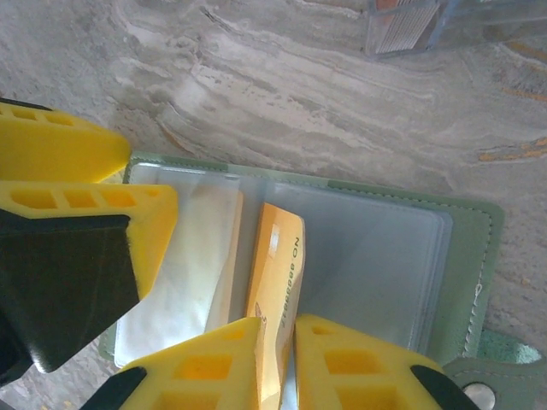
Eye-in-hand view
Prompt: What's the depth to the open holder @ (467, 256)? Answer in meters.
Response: 0.110

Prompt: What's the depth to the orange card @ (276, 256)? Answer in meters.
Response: 0.112

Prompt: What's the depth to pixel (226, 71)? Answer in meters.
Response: 0.145

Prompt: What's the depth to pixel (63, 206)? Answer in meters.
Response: 0.094

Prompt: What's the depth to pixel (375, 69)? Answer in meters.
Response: 0.122

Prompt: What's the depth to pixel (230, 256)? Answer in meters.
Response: 0.132

